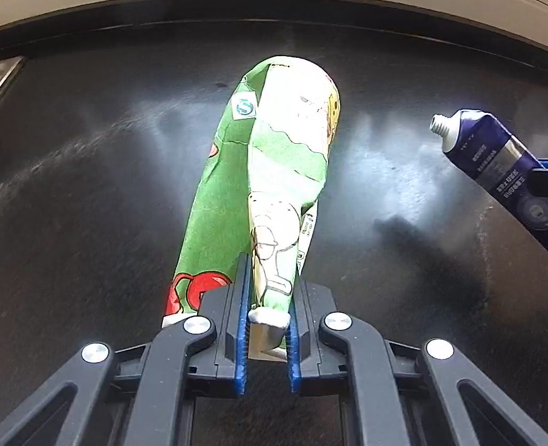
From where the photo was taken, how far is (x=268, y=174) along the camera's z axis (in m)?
0.114

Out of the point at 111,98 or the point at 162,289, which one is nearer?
the point at 162,289

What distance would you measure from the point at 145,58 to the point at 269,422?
0.383 m

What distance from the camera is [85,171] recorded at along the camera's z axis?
0.256m

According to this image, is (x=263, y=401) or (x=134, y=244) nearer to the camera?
(x=263, y=401)

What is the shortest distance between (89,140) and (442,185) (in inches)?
12.95

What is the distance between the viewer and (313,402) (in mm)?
186

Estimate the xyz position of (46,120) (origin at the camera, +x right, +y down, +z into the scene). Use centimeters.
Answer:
(-25.0, -10.4, 28.4)

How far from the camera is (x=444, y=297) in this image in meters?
0.218

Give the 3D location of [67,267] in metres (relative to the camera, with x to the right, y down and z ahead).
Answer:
(-0.157, 0.039, 0.216)

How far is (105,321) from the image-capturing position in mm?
201

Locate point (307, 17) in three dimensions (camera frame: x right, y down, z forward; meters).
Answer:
(0.047, -0.265, 0.365)

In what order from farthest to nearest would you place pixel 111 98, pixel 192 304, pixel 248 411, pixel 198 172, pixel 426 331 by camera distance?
pixel 111 98 → pixel 198 172 → pixel 426 331 → pixel 248 411 → pixel 192 304

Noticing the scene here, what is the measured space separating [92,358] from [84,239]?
192 millimetres

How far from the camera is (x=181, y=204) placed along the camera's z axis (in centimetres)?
24.5

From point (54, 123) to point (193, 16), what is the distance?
0.760ft

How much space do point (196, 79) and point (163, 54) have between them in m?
0.073

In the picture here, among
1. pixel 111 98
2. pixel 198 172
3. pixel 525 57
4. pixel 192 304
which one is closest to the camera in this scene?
pixel 192 304

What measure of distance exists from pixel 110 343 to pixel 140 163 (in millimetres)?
150

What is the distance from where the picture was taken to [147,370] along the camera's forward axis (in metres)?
0.067

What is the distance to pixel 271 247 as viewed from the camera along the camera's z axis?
0.097 metres

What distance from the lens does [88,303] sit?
205 millimetres
